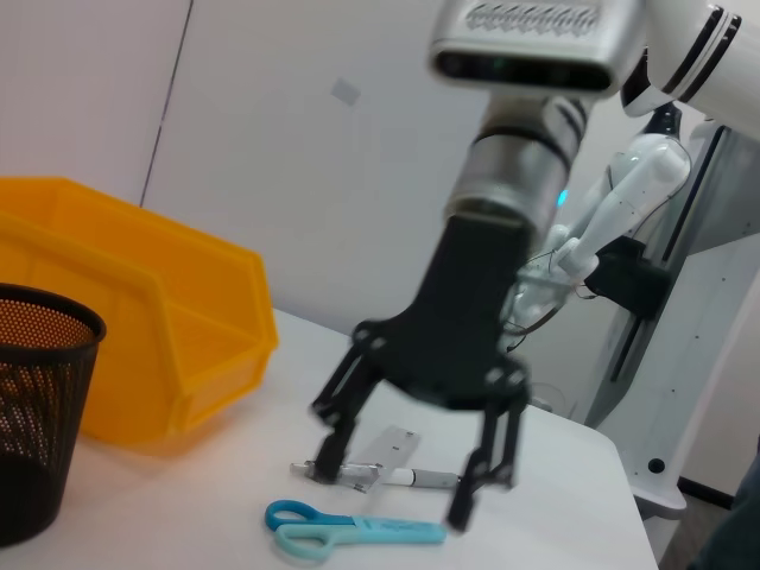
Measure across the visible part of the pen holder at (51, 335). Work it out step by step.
True span ≈ 11.5 cm
Edge pixels: (52, 295), (52, 520)
Span in the image = 520 - 295 = 225 px
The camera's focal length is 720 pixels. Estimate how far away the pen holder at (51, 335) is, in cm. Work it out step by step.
Depth = focal length · true span / span in the image = 720 · 11.5 / 225 = 36.8 cm
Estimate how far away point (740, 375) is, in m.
2.517
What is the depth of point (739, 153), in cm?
179.7
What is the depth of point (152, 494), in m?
0.423
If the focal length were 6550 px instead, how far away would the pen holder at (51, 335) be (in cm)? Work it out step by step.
Depth = focal length · true span / span in the image = 6550 · 11.5 / 225 = 334.8 cm
